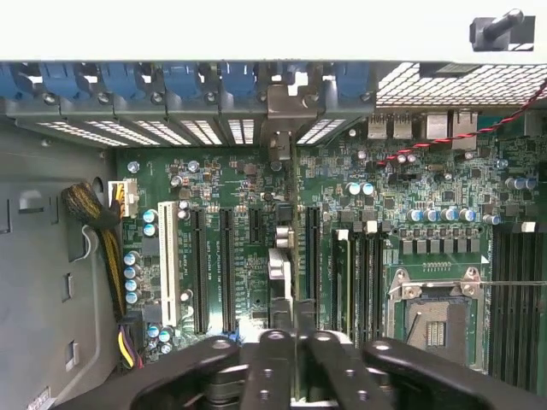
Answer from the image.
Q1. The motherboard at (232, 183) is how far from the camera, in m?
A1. 0.240 meters

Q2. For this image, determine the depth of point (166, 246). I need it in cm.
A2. 22.8 centimeters

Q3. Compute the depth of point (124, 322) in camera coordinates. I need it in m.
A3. 0.222 meters

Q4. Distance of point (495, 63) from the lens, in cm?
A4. 9.6 centimeters

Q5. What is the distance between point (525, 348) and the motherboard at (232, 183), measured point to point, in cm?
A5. 26.1 centimeters

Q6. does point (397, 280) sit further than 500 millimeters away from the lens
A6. no

